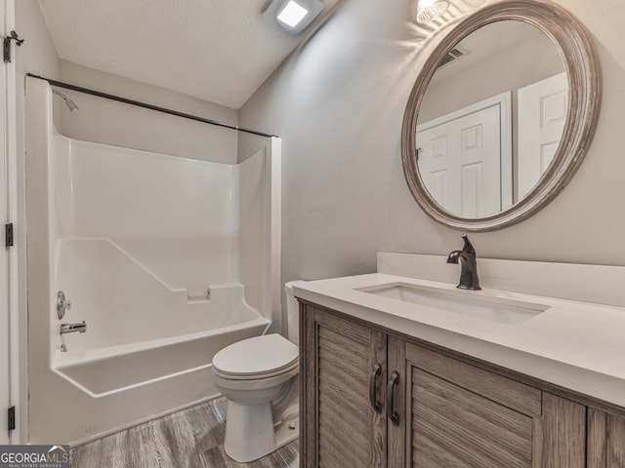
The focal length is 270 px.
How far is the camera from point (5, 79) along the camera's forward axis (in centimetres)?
118

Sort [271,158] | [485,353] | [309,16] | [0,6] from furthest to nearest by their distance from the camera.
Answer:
1. [271,158]
2. [309,16]
3. [0,6]
4. [485,353]

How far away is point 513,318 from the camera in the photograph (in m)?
0.82

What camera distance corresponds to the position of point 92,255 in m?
2.06

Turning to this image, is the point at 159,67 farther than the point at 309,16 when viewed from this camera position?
Yes

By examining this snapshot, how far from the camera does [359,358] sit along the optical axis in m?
0.80

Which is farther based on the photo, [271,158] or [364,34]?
[271,158]

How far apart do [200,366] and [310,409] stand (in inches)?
45.6

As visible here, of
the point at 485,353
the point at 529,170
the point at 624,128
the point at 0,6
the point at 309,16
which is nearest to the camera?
the point at 485,353

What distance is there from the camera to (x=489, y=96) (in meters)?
1.00

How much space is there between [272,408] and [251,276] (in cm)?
117

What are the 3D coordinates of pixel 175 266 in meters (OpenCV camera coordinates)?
(-1.25, 0.30, 2.50)

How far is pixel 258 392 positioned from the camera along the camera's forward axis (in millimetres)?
1299

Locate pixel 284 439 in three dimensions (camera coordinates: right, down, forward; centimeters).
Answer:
(-15, 110, 147)

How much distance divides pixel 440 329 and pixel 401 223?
2.50ft

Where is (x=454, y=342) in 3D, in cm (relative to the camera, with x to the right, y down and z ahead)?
(29, 22, 56)

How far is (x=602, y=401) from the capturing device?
1.31ft

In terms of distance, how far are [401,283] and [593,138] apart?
2.39 ft

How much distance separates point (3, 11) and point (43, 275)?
1195 millimetres

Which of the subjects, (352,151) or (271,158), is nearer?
(352,151)

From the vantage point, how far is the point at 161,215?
244 cm

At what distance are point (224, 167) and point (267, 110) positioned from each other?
0.71 meters

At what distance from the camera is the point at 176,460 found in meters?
1.33
